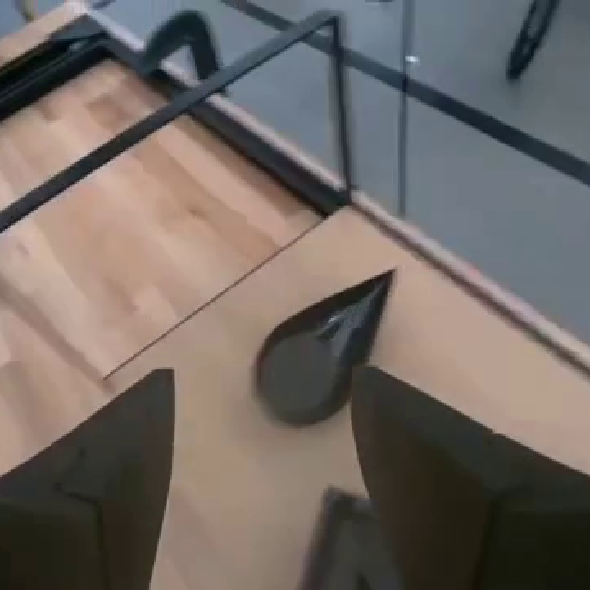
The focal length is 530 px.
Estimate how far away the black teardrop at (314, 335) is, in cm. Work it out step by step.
Real size ~ 4.6 cm
Edges: (285, 321), (365, 359)
Apparent size = sqrt((365 - 285)**2 + (359 - 321)**2) = 89 px
Distance from the camera = focal length * real size / apparent size = 530 * 4.6 / 89 = 27.4 cm
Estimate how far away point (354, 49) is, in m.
1.915
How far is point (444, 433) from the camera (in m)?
0.076
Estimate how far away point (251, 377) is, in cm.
30.3
